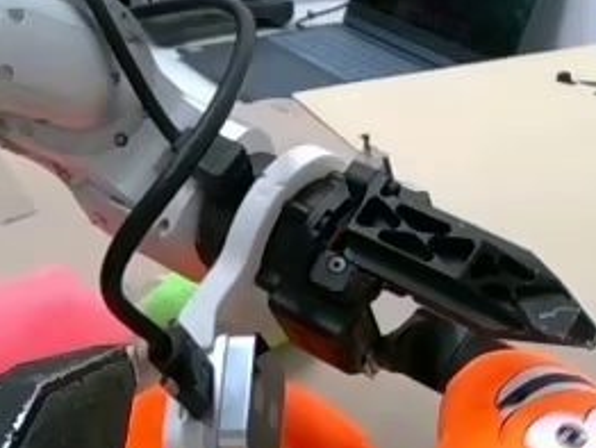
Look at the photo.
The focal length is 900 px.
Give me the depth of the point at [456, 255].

Around 0.263 meters

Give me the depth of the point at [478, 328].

Around 0.261 meters

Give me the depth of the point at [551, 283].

Around 0.257 meters

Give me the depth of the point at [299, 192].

Around 0.282 meters

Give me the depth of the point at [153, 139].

Around 0.307 meters

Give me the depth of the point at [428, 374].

Around 0.315 meters

